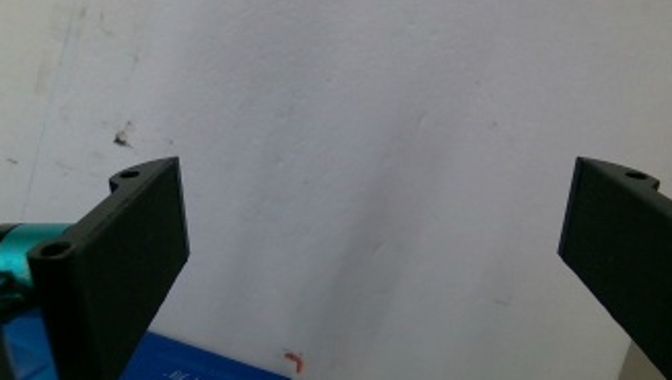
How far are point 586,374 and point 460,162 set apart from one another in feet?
0.374

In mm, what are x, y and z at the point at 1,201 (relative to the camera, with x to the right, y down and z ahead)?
(-168, 6, 222)

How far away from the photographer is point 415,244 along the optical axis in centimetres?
21.0

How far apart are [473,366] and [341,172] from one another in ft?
0.360

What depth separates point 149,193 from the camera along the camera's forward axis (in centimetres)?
8.7

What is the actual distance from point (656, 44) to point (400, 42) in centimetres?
11.3

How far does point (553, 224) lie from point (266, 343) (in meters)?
0.146

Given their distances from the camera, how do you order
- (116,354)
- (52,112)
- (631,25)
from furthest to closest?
1. (52,112)
2. (631,25)
3. (116,354)

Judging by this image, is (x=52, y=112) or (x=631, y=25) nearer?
(x=631, y=25)

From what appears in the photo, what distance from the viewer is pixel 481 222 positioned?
8.16 inches

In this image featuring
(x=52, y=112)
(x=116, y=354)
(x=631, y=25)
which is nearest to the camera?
(x=116, y=354)

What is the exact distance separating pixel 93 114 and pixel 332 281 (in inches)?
5.58

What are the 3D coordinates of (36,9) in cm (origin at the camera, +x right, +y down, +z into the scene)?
(-14.8, -8.9, 21.4)

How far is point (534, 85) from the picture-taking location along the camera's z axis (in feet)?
0.658

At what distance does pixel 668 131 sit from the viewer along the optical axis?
0.198 metres

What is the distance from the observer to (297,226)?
0.213 meters

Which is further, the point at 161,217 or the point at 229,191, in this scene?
the point at 229,191

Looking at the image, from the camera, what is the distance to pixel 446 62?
7.98 inches

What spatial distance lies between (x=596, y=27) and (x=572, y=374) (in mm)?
158

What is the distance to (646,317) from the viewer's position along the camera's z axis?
82 millimetres

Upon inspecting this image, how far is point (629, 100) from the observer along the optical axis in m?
0.198

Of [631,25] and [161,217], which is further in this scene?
[631,25]

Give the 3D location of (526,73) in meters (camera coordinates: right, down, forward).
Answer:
(0.086, -0.053, 0.200)
